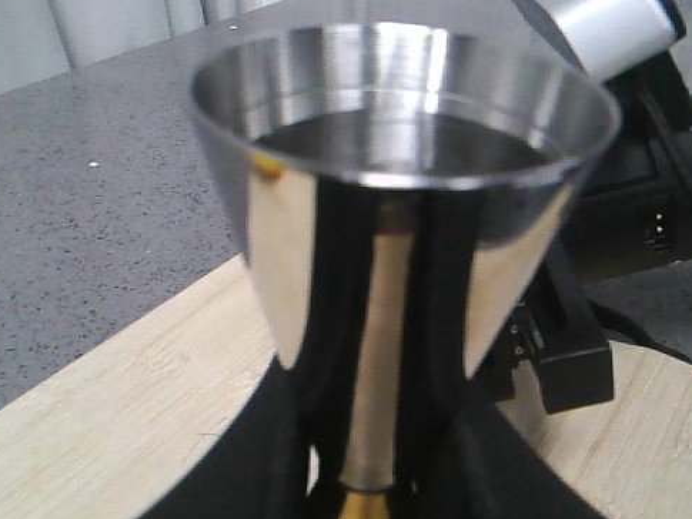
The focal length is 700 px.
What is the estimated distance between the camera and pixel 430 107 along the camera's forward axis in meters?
0.102

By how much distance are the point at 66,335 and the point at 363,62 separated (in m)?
0.261

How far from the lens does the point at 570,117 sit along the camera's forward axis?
0.296ft

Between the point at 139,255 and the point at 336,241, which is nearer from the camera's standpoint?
the point at 336,241

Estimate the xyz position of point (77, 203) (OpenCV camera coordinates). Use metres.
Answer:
(-0.156, -0.033, 0.416)

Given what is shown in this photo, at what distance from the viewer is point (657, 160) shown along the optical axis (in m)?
0.218

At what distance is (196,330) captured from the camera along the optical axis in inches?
11.53

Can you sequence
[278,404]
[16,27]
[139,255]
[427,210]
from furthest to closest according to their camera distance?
[16,27] > [139,255] > [278,404] > [427,210]

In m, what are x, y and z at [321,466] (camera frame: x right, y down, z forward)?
(-0.003, 0.024, 0.085)

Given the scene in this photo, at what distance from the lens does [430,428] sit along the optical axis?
3.41 inches

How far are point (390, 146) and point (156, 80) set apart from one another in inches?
20.42

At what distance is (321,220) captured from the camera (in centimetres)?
6.4

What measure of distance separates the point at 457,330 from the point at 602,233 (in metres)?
0.166

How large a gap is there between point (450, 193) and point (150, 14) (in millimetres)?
658

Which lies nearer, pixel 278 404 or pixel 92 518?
pixel 278 404

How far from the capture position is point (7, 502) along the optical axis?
23.1cm

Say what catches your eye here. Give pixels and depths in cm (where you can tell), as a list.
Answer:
- steel jigger (397, 187): 6.0 cm
- thin gold band (367, 506)

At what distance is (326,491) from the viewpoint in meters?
0.076
